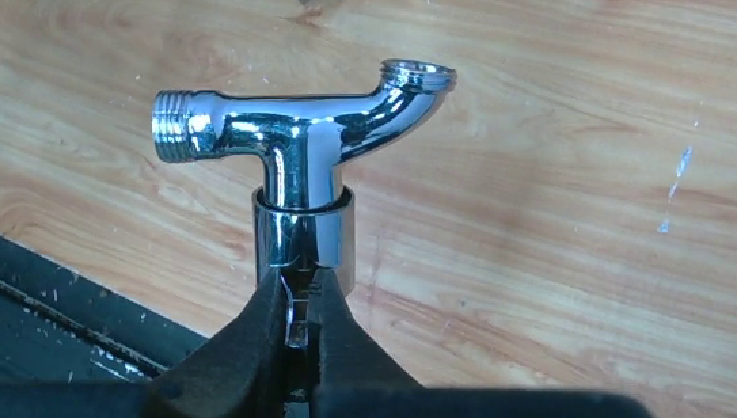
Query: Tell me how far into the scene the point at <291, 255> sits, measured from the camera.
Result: About 6 inches.
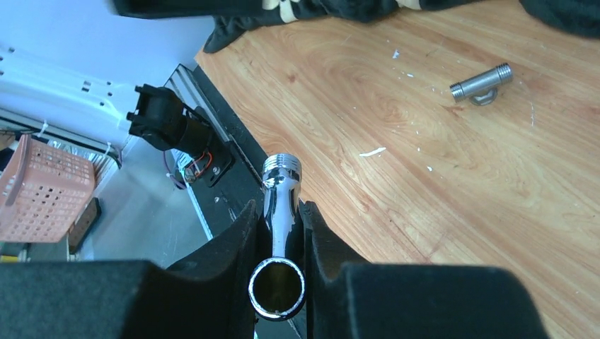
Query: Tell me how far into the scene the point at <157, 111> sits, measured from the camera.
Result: About 18 inches.
